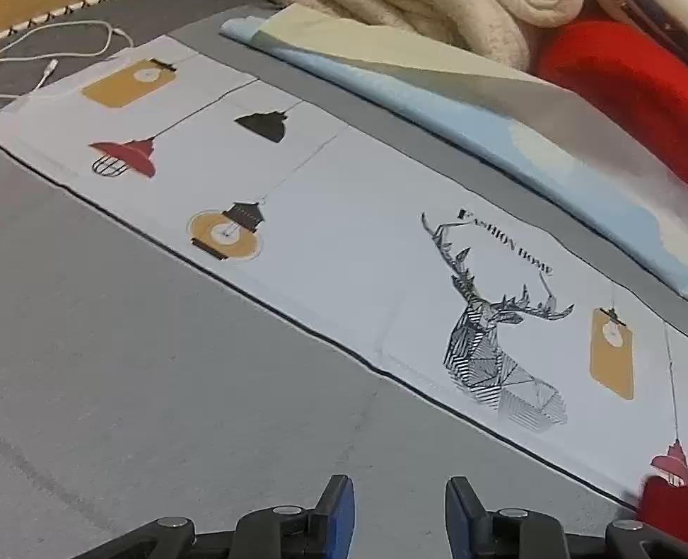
Work out how far pixel (544, 465) is from the camera's viewpoint. Report lengths in centimetres. Leave out the unit. Answer: 38.1
Which one is farther, camera-wise: pixel (158, 6) or pixel (424, 337)? Answer: pixel (158, 6)
the depth at pixel (484, 88)? Report lengths in centimetres. Leave out the unit. Answer: 72.4
How far away from the viewer does pixel (44, 440) sit? Report lengths in centimetres. Leave out the unit. Answer: 27.7
how far between pixel (59, 54) and pixel (158, 6)
Report lengths in centimetres. Leave out the unit. Answer: 23.5
i need the depth for pixel (59, 54)
Report lengths in centimetres. Leave out the unit. Answer: 55.6
Guess how far pixel (8, 148) is from the lens. Report lengths in centimetres. Leave out the unit. Answer: 42.8
Please give distance of pixel (8, 148) from pixel (44, 440). Report lengths in centimetres. Leave out the unit. Answer: 30.9
